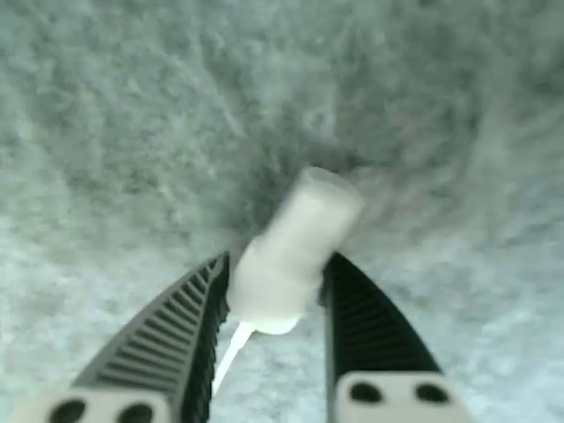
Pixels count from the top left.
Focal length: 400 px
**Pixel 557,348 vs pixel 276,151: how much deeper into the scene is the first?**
3.3 centimeters

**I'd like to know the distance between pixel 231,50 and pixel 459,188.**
7.7 centimeters

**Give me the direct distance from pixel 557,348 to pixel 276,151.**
12.8 centimeters

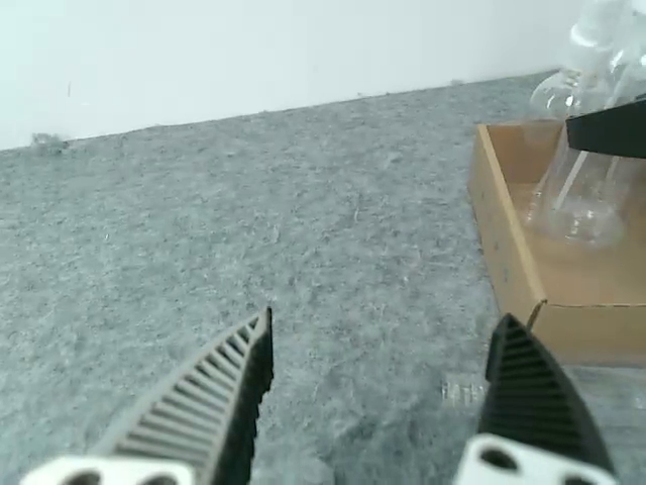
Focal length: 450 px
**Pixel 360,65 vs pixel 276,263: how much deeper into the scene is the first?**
19.6 centimeters

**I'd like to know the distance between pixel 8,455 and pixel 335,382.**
17.4 centimeters

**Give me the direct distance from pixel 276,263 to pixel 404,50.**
32.7 centimeters

